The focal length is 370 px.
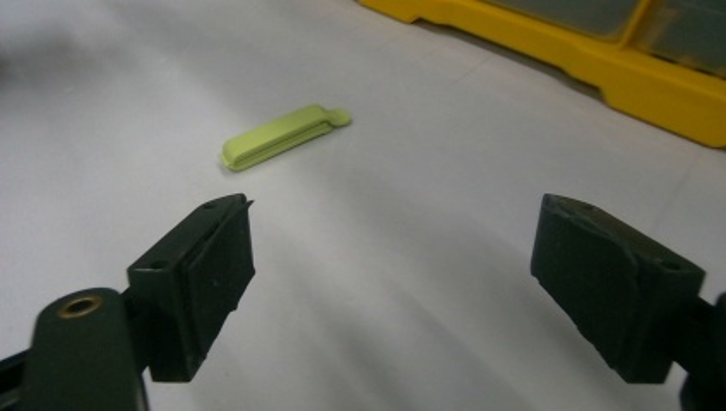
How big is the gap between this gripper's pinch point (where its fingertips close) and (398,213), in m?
0.047

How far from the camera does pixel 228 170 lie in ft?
0.579

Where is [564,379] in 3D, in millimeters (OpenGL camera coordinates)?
(64, -55, -116)

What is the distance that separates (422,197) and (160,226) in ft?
0.369

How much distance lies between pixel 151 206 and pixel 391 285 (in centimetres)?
11.1

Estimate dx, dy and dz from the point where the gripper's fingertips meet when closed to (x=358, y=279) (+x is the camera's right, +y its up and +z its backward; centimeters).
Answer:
(-1.0, -2.1, -2.7)

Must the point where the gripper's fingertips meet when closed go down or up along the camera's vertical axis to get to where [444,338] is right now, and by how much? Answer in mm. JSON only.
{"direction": "down", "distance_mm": 38}

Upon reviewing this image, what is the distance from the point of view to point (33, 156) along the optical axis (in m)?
0.184

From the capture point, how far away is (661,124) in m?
0.184

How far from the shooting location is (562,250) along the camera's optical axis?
8.3 centimetres

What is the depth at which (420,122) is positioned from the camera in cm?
19.6

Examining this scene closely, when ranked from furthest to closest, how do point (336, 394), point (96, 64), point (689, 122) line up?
point (96, 64) → point (689, 122) → point (336, 394)

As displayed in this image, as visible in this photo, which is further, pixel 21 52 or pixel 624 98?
pixel 21 52

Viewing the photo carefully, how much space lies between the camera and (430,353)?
4.81 inches

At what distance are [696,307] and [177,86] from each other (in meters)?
0.247

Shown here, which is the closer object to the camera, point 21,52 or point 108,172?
point 108,172

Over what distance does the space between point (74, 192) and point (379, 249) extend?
0.466 feet

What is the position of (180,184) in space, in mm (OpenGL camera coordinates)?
(-84, 10, -172)

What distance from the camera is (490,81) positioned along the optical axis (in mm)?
217

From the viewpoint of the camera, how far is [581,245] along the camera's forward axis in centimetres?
7.8

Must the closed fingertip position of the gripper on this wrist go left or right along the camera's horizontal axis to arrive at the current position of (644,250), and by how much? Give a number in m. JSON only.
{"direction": "right", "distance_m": 0.043}

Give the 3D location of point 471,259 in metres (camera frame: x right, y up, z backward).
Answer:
(0.042, -0.021, -0.144)

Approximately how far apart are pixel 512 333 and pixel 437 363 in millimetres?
29

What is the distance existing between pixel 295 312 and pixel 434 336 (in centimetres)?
4.9

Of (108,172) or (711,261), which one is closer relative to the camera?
(711,261)

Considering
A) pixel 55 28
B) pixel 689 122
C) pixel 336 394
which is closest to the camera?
pixel 336 394

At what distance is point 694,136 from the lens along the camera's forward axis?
0.177 metres
